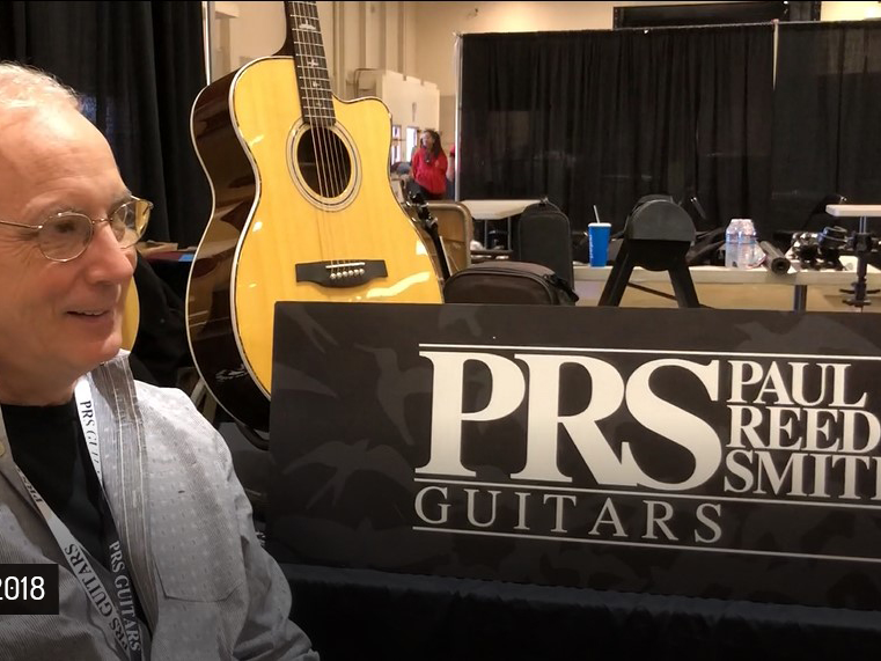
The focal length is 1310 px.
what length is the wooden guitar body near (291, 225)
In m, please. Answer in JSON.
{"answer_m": 0.47}
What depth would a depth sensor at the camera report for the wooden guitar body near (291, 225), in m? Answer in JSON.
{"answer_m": 1.67}
